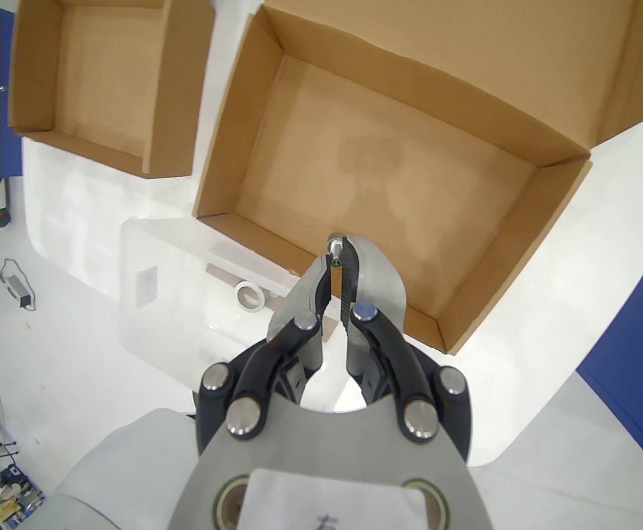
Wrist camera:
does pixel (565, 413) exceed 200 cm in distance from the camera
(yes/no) No.
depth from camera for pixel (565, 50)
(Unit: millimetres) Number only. 171
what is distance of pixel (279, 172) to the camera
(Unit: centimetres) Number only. 29.6
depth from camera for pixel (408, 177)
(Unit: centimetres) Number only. 26.8
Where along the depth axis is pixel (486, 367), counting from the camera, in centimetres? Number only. 30.8
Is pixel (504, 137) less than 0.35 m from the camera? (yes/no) Yes.
